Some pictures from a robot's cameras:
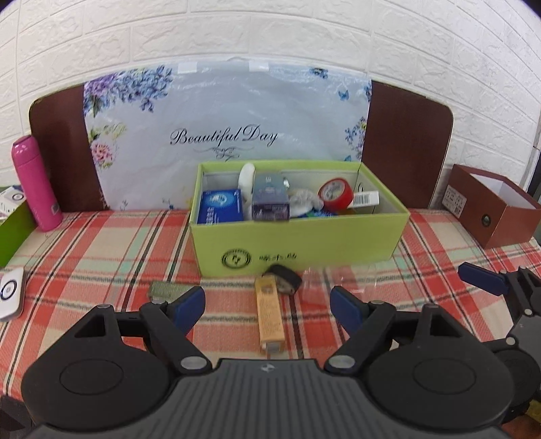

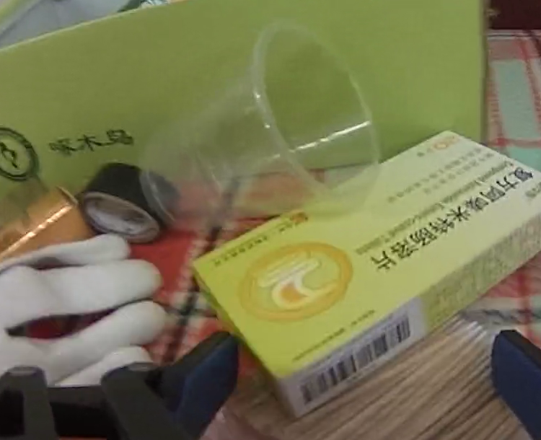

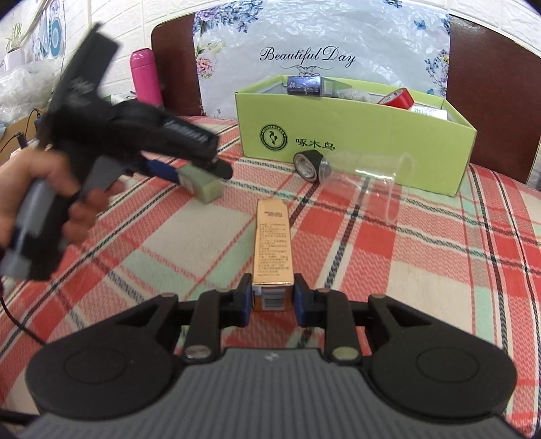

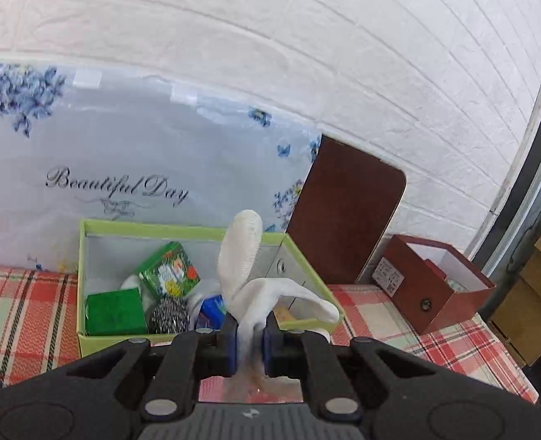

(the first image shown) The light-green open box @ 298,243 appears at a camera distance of two hundred ninety-three millimetres.
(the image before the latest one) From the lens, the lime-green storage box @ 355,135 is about two hundred forty-seven millimetres away.
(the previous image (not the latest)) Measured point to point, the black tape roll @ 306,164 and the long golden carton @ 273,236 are one hundred forty-two millimetres apart.
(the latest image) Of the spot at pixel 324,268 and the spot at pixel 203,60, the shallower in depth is the spot at pixel 203,60.
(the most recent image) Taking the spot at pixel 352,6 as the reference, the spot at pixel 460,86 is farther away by one hundred forty millimetres.
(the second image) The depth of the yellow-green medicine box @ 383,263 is one hundred fifty-seven millimetres.
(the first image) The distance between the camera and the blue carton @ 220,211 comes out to three hundred fifteen millimetres.
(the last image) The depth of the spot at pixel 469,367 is four hundred seventy millimetres.
